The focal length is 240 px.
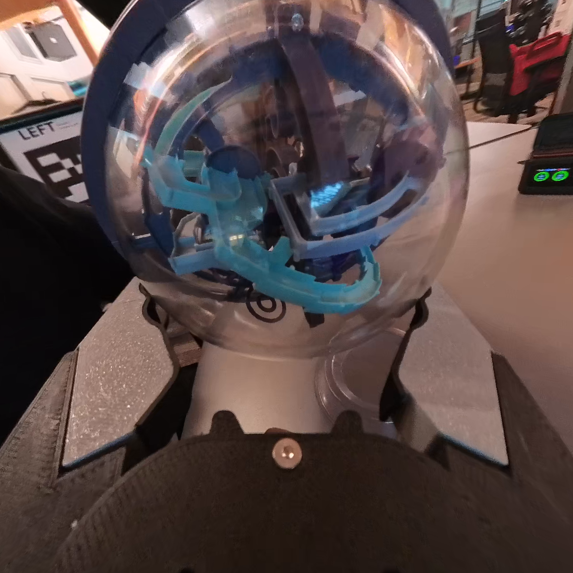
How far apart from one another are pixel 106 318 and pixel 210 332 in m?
0.038

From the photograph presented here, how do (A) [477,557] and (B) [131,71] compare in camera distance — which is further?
(B) [131,71]

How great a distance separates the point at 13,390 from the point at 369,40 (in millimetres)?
346

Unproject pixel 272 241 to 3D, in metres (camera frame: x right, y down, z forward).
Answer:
(-0.004, -0.014, 0.077)

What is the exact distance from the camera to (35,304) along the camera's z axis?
0.241 meters

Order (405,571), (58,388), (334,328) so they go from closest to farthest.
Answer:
1. (405,571)
2. (58,388)
3. (334,328)

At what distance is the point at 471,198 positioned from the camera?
1.312 feet

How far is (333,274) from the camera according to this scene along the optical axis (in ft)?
0.266

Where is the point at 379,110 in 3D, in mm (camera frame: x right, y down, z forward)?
(27, -52, 71)

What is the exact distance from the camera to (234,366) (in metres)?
0.264

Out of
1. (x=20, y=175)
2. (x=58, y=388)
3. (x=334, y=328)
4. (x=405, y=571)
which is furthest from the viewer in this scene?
(x=20, y=175)

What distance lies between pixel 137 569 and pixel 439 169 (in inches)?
4.54

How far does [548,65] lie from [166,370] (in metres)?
3.074

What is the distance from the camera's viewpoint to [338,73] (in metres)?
0.068

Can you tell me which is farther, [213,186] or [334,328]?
[334,328]

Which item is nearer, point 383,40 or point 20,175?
point 383,40

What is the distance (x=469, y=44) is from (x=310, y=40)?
6053 mm

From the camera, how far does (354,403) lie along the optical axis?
20.0 cm

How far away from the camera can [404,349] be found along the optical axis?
0.080 meters

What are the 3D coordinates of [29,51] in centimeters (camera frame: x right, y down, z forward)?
(-430.9, -393.6, 406.6)

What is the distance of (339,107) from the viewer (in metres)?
0.070

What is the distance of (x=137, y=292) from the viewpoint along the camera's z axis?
0.105 m

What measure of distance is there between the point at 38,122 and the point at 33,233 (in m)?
0.505
